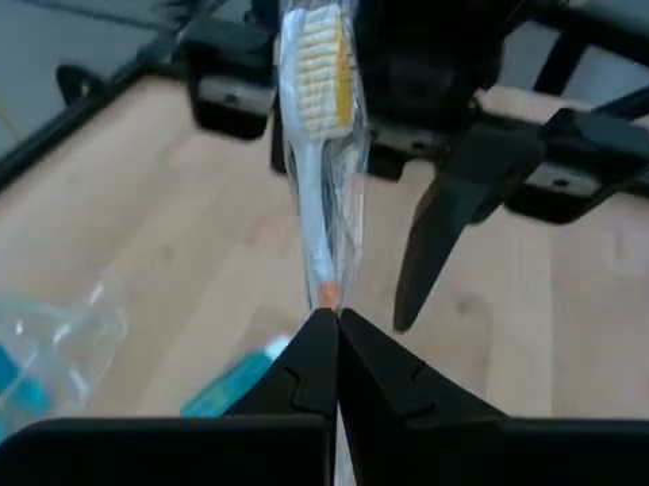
Depth-wise, which is further back, the point at <383, 195> or the wrapped toothbrush near <321, 122>? Use a full sentence.
Comparing how far the point at <383, 195> and the wrapped toothbrush near <321, 122> are from the camera, the farther is the point at <383, 195>.
Estimate how far the point at <383, 195> lies from the point at <176, 245> in the physical scene. Use a full sentence.
The distance of the point at <176, 245> from the point at <383, 195> is about 21.3cm.
For my depth test, please say which of the point at <496, 195> and the point at <176, 245> is the farther object. Use a full sentence.
Between the point at <496, 195> and the point at <176, 245>, the greater distance from the camera belongs to the point at <176, 245>.
